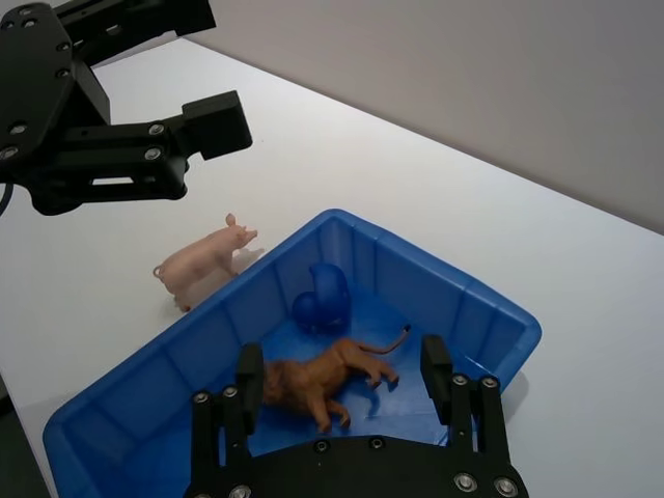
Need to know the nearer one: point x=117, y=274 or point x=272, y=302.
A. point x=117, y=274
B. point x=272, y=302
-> B. point x=272, y=302
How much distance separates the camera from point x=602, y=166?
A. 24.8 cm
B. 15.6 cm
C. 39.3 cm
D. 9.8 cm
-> C. 39.3 cm
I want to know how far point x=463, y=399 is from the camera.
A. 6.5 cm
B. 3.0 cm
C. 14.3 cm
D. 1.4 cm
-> C. 14.3 cm
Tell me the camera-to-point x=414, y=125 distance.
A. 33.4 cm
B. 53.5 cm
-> B. 53.5 cm
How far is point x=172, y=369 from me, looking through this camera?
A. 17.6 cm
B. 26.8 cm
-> B. 26.8 cm
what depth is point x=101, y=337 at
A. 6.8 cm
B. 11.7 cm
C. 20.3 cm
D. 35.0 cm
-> D. 35.0 cm
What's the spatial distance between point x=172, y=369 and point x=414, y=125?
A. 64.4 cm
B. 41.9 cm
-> B. 41.9 cm
